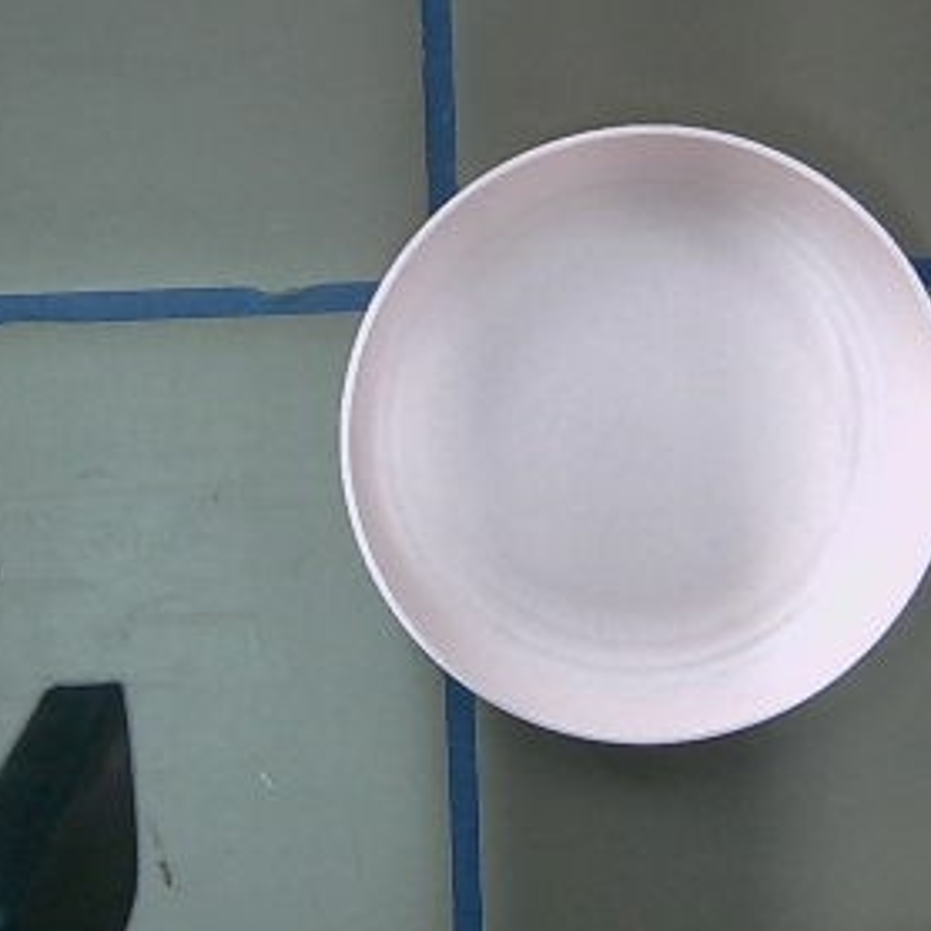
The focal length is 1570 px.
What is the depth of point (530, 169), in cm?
48.7
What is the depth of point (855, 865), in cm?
54.6
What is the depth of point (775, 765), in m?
0.54
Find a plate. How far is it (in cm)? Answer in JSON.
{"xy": [648, 410], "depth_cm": 52.2}
